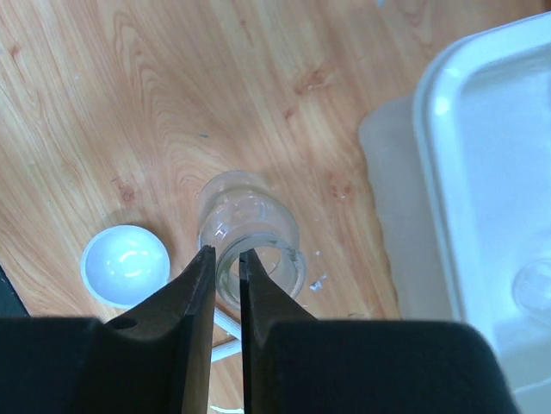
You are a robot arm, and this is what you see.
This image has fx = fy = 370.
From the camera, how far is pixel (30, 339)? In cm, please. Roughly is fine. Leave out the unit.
3
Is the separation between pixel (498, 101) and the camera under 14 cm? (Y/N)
N.
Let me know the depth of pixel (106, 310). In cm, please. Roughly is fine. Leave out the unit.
29
